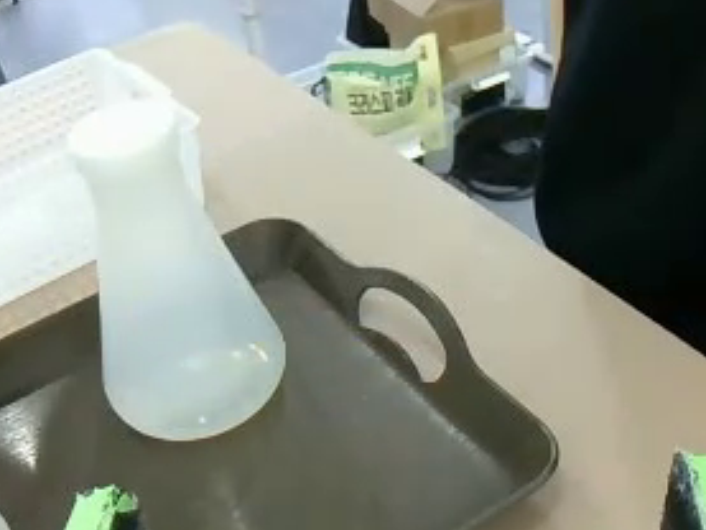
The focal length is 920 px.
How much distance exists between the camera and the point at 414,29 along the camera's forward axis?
88.36 inches

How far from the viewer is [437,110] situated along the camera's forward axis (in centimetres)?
214.0

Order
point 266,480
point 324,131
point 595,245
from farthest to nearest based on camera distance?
1. point 324,131
2. point 595,245
3. point 266,480

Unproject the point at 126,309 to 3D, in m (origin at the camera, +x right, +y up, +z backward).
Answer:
(-0.112, -0.022, -0.446)

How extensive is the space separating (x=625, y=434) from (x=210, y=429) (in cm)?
21.9

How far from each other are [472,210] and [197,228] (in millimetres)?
251

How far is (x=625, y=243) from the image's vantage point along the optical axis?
55.3cm

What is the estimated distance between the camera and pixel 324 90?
6.983 ft

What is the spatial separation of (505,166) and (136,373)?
6.058ft

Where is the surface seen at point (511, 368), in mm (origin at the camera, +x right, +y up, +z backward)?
(88, -58, -510)

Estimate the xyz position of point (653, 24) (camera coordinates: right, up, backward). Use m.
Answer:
(0.160, 0.129, -0.464)

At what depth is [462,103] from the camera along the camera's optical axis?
7.803ft

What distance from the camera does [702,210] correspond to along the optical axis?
49.3 centimetres

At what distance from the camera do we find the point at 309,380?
1.695ft

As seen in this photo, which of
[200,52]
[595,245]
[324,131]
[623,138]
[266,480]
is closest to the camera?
[266,480]

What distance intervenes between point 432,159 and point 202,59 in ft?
4.414

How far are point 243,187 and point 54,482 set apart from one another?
0.303 meters

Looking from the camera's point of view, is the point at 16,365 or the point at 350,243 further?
the point at 350,243

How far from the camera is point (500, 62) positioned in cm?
235.7

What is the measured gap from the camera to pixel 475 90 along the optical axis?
7.759 ft

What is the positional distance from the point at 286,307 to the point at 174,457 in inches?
5.17

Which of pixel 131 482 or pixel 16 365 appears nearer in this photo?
pixel 131 482

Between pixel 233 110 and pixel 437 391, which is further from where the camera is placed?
pixel 233 110
